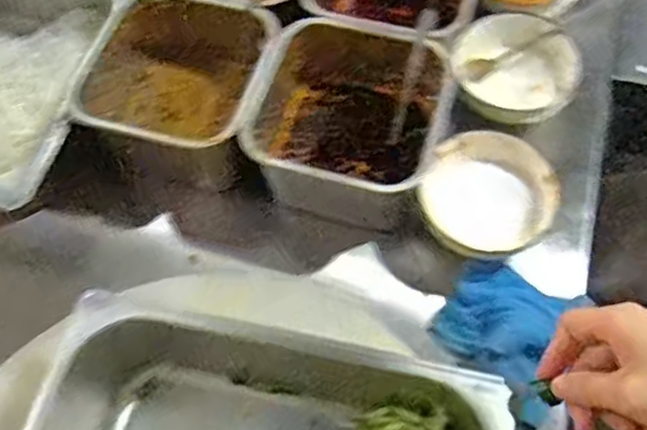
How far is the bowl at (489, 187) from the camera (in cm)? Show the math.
Edges: (415, 194), (561, 194)
Actual size: about 12.9 cm
Apparent size = 561 - 415 = 146 px
Focal length: about 720 px
Distance = focal length * actual size / apparent size = 720 * 12.9 / 146 = 63.6 cm
